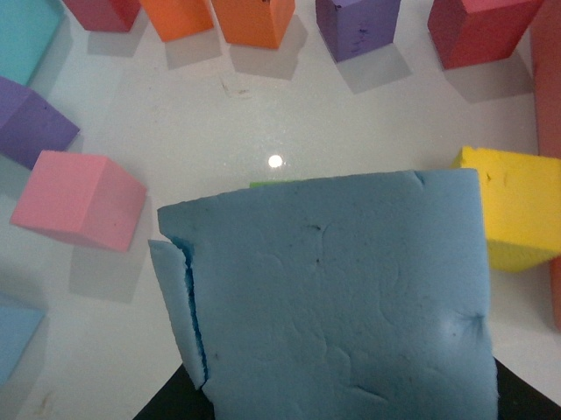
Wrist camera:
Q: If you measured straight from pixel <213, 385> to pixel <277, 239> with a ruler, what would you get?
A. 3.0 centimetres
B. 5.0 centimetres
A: A
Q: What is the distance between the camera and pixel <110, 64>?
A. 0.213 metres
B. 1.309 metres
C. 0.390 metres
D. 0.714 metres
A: C
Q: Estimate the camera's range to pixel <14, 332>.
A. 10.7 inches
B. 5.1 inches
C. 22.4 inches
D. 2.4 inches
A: A
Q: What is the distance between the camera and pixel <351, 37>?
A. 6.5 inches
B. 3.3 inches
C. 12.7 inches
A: C
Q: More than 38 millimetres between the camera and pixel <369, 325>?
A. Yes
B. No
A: A
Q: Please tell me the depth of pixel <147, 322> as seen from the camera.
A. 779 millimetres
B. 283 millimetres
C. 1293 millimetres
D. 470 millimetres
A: B
